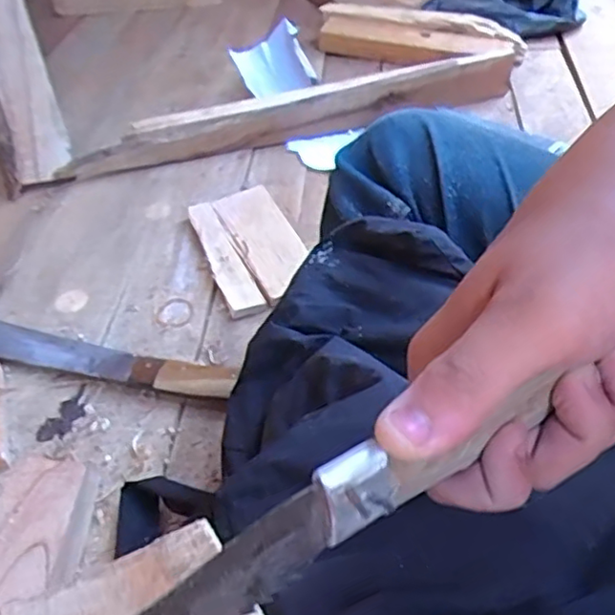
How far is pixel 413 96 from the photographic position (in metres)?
0.842

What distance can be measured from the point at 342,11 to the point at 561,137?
44.7 centimetres

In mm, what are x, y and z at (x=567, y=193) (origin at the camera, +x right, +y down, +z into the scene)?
(78, -34, 191)

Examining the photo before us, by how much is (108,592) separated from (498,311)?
0.160 metres

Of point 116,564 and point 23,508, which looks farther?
point 23,508

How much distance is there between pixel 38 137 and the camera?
2.588 feet

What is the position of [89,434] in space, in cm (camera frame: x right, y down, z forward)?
(-17.8, 10.4, 52.1)

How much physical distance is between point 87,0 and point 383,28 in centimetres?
62.9

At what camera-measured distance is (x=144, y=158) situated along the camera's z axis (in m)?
0.808

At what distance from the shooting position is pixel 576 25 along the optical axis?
100.9 cm

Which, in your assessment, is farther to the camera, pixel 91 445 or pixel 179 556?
pixel 91 445

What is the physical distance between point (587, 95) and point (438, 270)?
26.15 inches

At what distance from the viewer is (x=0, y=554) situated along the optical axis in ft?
1.384

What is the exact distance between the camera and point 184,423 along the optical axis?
0.528 m

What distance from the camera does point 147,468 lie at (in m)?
0.495

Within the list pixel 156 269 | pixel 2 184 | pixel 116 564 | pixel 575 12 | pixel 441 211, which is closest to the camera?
pixel 116 564

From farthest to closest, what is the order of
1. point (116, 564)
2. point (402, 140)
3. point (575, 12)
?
point (575, 12) > point (402, 140) > point (116, 564)

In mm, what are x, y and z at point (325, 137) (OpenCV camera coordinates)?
(23, -221, 832)

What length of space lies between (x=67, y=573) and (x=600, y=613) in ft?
1.097

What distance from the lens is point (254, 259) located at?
656 mm

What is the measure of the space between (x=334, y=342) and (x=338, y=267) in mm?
65

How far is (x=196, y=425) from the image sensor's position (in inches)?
20.69

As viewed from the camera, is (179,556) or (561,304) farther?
(179,556)
